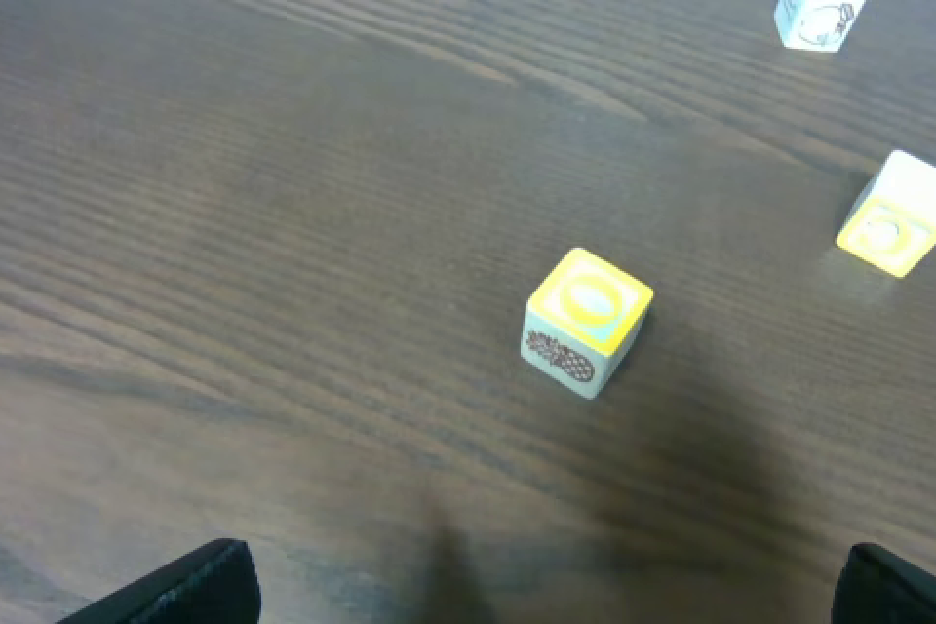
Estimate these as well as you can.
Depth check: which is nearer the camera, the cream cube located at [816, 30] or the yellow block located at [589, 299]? yellow block
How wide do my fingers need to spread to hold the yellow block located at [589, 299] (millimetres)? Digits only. 30
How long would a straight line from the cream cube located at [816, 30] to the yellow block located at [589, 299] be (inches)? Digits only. 8.9
